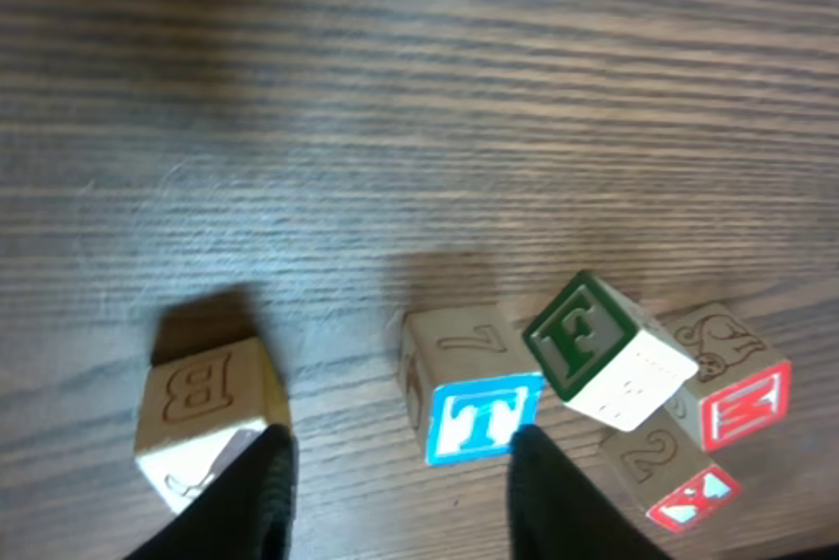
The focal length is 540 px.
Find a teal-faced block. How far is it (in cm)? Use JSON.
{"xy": [616, 363], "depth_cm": 14.0}
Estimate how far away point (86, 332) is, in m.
0.133
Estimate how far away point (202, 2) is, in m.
0.102
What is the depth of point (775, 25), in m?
0.133
